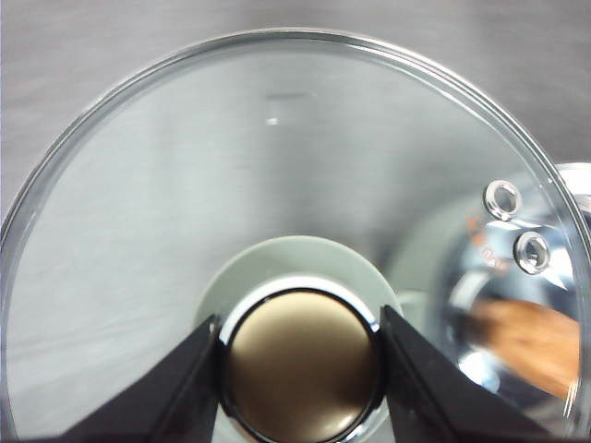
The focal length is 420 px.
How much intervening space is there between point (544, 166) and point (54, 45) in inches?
18.02

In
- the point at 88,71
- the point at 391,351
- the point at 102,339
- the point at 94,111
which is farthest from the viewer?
the point at 88,71

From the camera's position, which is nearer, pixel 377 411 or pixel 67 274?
pixel 377 411

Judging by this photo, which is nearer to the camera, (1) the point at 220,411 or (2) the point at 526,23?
(1) the point at 220,411

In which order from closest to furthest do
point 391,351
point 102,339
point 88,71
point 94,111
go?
point 391,351 → point 94,111 → point 102,339 → point 88,71

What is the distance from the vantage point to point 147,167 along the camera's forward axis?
0.412 metres

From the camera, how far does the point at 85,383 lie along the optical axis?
38.0 centimetres

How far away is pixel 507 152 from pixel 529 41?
0.349 m

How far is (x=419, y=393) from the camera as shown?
0.283 feet

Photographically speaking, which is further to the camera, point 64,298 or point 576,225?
point 64,298

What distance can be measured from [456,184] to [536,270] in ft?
0.718

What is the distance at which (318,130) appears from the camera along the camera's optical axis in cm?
42.8

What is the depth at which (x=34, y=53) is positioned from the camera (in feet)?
1.377

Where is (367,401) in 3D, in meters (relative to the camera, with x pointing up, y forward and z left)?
(-0.044, 0.103, -0.015)

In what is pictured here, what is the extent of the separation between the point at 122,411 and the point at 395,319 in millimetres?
69

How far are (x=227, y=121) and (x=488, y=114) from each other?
0.963 feet

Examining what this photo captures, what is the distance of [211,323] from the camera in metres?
0.114

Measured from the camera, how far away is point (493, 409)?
0.077 m

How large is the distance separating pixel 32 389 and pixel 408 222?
1.256 feet

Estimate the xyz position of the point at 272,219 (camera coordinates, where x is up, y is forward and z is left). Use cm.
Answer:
(0.2, 42.1, 3.5)

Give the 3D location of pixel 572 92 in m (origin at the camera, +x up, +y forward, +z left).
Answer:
(0.133, 0.435, -0.273)

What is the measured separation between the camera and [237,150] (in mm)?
419

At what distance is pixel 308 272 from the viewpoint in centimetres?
11.4
